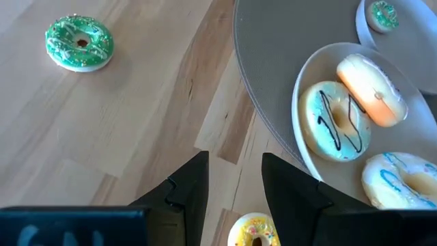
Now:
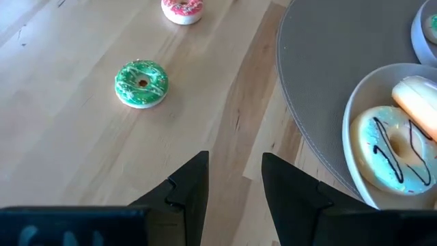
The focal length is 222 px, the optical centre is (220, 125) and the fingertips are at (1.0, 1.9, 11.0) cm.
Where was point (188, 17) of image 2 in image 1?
out of view
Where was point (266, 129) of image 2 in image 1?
[220, 100]
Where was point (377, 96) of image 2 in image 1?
[323, 71]
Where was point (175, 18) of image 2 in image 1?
out of view
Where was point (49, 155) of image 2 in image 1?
out of view
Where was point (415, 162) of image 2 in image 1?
[351, 132]
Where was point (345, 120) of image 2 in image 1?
[295, 92]
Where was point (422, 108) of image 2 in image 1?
[360, 84]
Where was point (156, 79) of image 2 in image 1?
[97, 39]
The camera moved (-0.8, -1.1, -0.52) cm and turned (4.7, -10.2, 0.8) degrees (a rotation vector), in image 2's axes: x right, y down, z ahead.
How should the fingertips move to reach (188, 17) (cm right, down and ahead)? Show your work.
Same point in image 1: out of view, so can't triangulate
Depth by eye ~ 24.4 cm
Right of the camera = (x - centre x) * depth / focal length = (188 - 220) * 24.4 / 222 = -3.5 cm
Down from the camera = (y - centre y) * depth / focal length = (17 - 125) * 24.4 / 222 = -11.9 cm
From the fingertips = (right, down, depth) - fingertips = (-3.5, -11.9, 24.4) - (1.0, 1.9, 11.0) = (-4.5, -13.8, 13.4) cm
Would the fingertips close on that exact spot? no
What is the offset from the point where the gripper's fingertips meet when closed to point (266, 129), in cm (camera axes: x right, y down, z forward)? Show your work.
Same point in image 1: (220, 100)
Lens distortion: small
Corrected for the turn = (220, 100) rotated by (-4.7, 10.2, -0.8) degrees = (260, 118)
Parallax in y = 118 - 129 = -11 px
Pixels from centre = 118 - 125 = -7 px
Depth = (focal length * move down - pixels from centre * move ahead) / parallax = (222 * (-1.1) - (-7) * (-0.52)) / (-11) = (-244.2 - 3.64) / (-11) = -247.84 / (-11) = 22.5 cm
Right of the camera = (x - centre x) * depth / focal length = (266 - 220) * 22.5 / 222 = 4.7 cm
Down from the camera = (y - centre y) * depth / focal length = (129 - 125) * 22.5 / 222 = 0.4 cm
From the fingertips = (right, down, depth) - fingertips = (4.7, 0.4, 22.5) - (1.0, 1.9, 11.0) = (3.7, -1.5, 11.5) cm
Would the fingertips close on that exact spot? no
